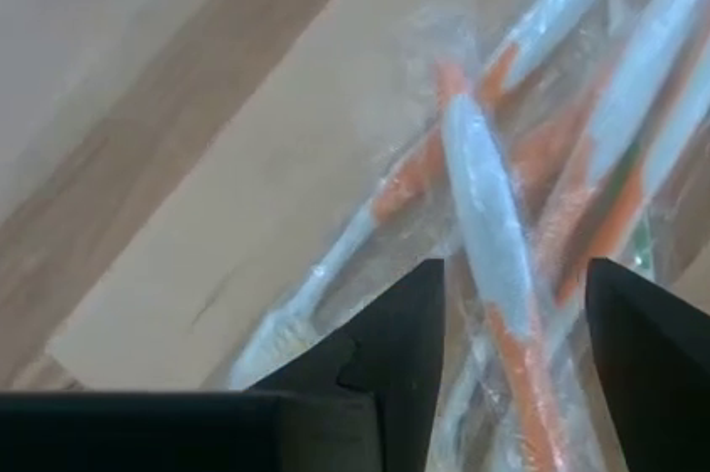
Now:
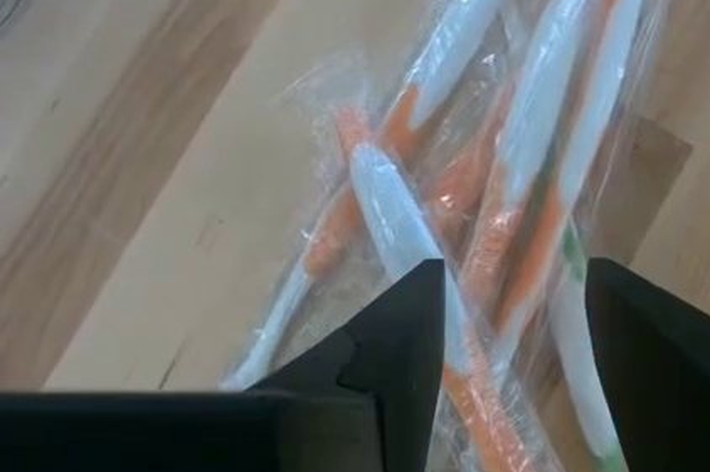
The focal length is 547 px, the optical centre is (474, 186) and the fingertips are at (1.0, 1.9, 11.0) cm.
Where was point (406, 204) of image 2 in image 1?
[491, 161]
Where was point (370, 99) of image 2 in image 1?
[474, 51]
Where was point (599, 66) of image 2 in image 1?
[706, 55]
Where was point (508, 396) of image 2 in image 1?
[559, 371]
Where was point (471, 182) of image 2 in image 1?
[555, 151]
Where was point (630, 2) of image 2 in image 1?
out of view
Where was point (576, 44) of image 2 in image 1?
[685, 29]
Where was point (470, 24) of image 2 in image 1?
out of view
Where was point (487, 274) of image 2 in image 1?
[555, 247]
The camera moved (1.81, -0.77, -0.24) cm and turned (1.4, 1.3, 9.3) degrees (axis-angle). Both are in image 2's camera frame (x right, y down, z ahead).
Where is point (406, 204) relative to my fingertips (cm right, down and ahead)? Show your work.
In image 1: (491, 161)
Lens distortion: small
Without the rotation = (491, 161) rotated by (-1.4, -1.3, -9.3) degrees = (475, 173)
Disparity in x = 475 - 406 = 69 px
Pixels from centre = 475 - 474 = 1 px
Depth = (focal length * move right - pixels from centre * move ahead) / disparity = (547 * 1.81 - 1 * (-0.24)) / 69 = (990.07 - (-0.24)) / 69 = 990.31 / 69 = 14.4 cm
Right of the camera = (x - centre x) * depth / focal length = (406 - 474) * 14.4 / 547 = -1.8 cm
Down from the camera = (y - centre y) * depth / focal length = (204 - 186) * 14.4 / 547 = 0.5 cm
Offset = (right, down, depth) - fingertips = (-1.8, 0.5, 14.4) - (1.0, 1.9, 11.0) = (-2.8, -1.4, 3.4) cm
Is that point where the fingertips would close? no
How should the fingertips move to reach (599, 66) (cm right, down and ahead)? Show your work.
In image 1: (706, 55)
Lens distortion: small
Without the rotation = (706, 55) rotated by (-1.4, -1.3, -9.3) degrees = (667, 36)
Disparity in x = 667 - 599 = 68 px
Pixels from centre = 667 - 474 = 193 px
Depth = (focal length * move right - pixels from centre * move ahead) / disparity = (547 * 1.81 - 193 * (-0.24)) / 68 = (990.07 - (-46.32)) / 68 = 1036.39 / 68 = 15.2 cm
Right of the camera = (x - centre x) * depth / focal length = (599 - 474) * 15.2 / 547 = 3.5 cm
Down from the camera = (y - centre y) * depth / focal length = (66 - 186) * 15.2 / 547 = -3.3 cm
Offset = (right, down, depth) - fingertips = (3.5, -3.3, 15.2) - (1.0, 1.9, 11.0) = (2.5, -5.2, 4.2) cm
Is that point where the fingertips would close? no
